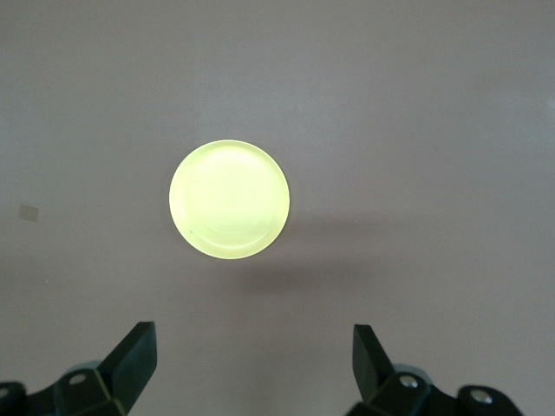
Q: Let me know the depth of the yellow plate at (228, 199). In cm, please. Format: JSON
A: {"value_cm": 53.6}
Q: Find the depth of the spot at pixel (399, 181). In cm, please. Format: JSON
A: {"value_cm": 53.5}
Q: How far would I have to move to get from the spot at pixel (435, 248) to the yellow plate at (228, 199) in a straight line? In cm, please. Format: JSON
A: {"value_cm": 34.8}
Q: What's the straight distance from the spot at pixel (105, 69) over to the spot at pixel (370, 19)? In cm, please. Format: JSON
A: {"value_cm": 41.1}
Q: Find the depth of the spot at pixel (370, 19). In cm, please. Format: JSON
A: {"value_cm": 50.3}
